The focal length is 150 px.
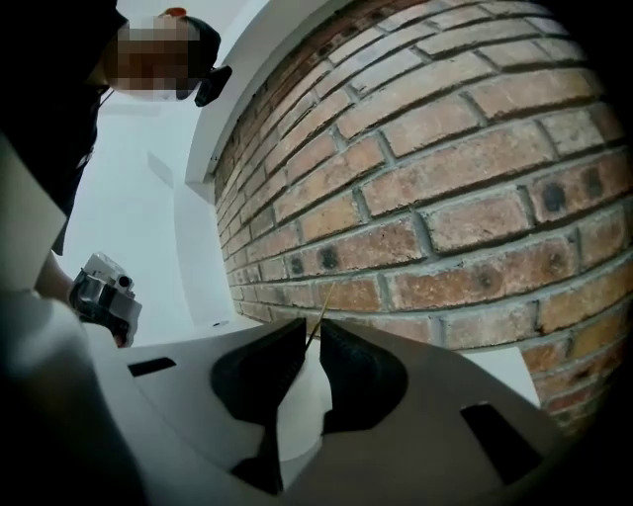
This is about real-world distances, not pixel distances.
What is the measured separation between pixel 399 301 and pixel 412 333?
1.84 inches

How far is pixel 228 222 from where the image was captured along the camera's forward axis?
517mm

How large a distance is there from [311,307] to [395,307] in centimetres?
15.2

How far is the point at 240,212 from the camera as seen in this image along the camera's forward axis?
43.3cm

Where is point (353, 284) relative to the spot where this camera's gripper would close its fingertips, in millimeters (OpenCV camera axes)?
(61, -4, 97)

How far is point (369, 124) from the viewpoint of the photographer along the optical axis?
0.510 ft

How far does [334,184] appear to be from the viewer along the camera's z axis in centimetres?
20.5

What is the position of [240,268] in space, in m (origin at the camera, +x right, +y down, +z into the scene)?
(-0.256, 0.064, 0.480)

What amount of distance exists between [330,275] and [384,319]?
10.0 cm

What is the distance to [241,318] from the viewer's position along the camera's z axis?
1.766 feet

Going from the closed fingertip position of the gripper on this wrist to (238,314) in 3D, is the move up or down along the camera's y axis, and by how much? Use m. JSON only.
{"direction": "down", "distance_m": 0.232}

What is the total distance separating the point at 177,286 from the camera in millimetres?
483

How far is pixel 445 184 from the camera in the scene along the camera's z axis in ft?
0.381

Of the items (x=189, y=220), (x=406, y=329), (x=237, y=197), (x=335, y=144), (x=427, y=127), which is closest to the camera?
(x=427, y=127)

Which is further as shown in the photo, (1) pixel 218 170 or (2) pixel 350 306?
(1) pixel 218 170

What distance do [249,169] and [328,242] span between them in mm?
335

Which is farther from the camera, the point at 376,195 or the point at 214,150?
the point at 214,150

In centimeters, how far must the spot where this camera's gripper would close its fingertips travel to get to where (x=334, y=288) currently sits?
12.6

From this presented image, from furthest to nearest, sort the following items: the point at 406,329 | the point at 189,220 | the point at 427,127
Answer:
the point at 189,220 → the point at 406,329 → the point at 427,127

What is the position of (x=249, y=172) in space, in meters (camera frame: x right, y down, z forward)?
(-0.186, -0.219, 0.376)

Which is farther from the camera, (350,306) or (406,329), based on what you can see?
(350,306)

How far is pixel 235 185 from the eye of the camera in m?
0.448

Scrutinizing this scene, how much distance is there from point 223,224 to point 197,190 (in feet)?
0.889

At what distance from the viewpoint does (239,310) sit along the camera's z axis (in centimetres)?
56.4

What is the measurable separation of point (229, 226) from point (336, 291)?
48.0 cm

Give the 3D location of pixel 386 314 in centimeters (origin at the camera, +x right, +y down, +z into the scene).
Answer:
(9.3, 8.5, 17.5)

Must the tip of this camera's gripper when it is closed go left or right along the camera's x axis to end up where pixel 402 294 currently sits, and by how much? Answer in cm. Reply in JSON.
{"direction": "right", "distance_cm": 11.1}
